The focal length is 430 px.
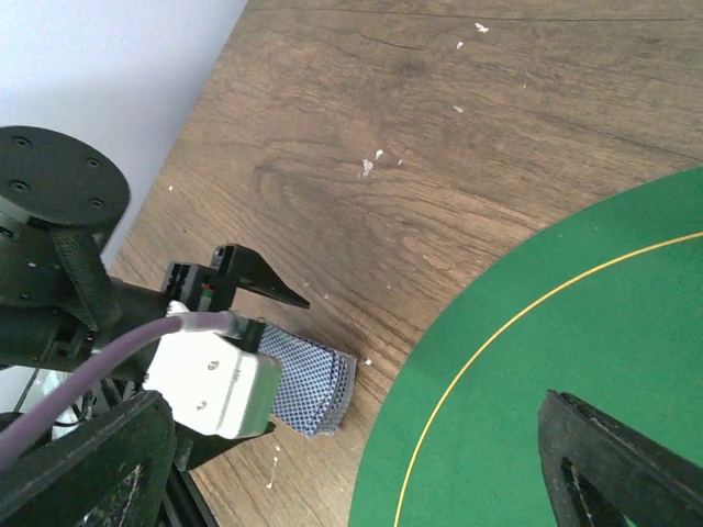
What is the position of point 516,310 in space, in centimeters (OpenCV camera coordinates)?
(10.3, 2.9, 26.2)

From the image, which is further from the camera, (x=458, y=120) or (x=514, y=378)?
(x=458, y=120)

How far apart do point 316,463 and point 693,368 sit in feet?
0.801

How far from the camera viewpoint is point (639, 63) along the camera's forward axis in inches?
10.19

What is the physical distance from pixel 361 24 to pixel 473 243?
0.883 feet

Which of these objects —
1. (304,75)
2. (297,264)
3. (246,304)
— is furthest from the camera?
(304,75)

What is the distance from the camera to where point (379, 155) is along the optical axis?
1.193 ft

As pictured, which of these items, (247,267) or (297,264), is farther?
(297,264)

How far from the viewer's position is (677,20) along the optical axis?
0.253 m

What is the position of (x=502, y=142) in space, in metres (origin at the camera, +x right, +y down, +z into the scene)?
(0.107, -0.085, 0.299)

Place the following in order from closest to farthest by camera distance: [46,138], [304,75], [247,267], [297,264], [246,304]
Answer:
[46,138] < [247,267] < [297,264] < [246,304] < [304,75]

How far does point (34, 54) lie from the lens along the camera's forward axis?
1.693 ft

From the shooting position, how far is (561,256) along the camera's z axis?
25.5cm

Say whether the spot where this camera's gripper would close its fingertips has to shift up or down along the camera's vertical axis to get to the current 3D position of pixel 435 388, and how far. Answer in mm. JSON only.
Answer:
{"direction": "down", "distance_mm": 47}

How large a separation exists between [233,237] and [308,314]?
0.145 metres

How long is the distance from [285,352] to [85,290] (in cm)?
15.1

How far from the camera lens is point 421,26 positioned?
0.375 metres

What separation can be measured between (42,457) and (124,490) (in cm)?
2.2

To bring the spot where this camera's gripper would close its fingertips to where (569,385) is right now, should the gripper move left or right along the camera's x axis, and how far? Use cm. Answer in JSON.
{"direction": "right", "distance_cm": 12.0}

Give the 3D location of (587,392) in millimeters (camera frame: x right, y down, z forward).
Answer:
(128, 69, 228)

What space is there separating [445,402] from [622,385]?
9.9 centimetres

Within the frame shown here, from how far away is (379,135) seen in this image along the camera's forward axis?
370mm

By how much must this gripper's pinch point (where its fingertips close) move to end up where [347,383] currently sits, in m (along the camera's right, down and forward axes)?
(-0.003, 0.053, 0.215)

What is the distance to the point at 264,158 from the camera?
18.08 inches

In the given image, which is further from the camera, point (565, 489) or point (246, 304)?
point (246, 304)

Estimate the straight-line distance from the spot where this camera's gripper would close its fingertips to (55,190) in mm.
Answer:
161

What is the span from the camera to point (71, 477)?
0.062 metres
